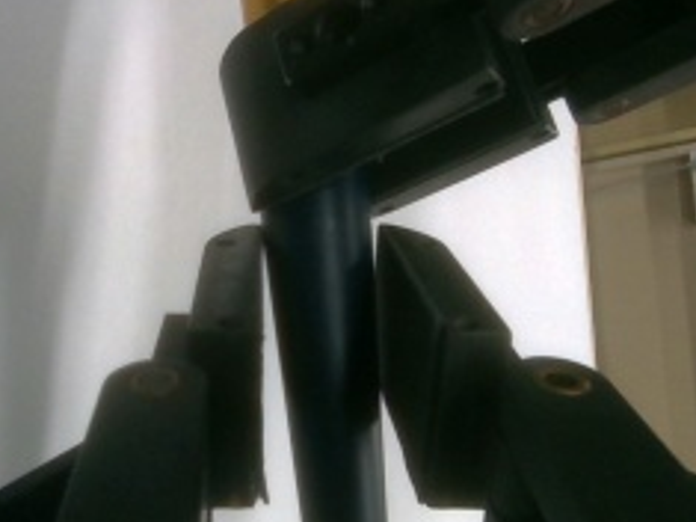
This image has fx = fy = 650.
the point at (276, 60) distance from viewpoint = 7.2 centimeters
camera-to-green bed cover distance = not in this picture
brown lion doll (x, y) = not in this picture
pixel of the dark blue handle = (327, 446)
